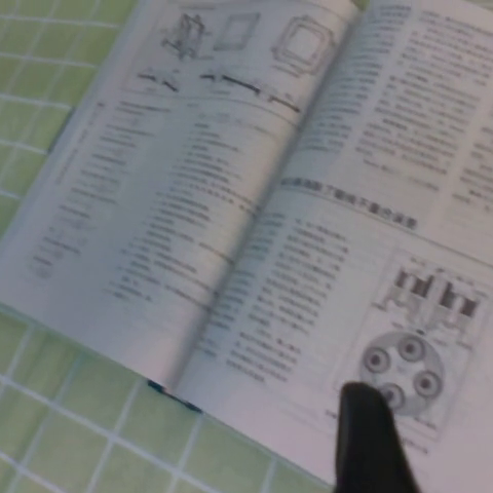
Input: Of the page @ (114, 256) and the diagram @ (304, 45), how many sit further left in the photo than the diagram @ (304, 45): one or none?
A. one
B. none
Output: A
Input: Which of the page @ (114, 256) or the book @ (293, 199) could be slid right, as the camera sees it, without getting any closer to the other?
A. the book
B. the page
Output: A
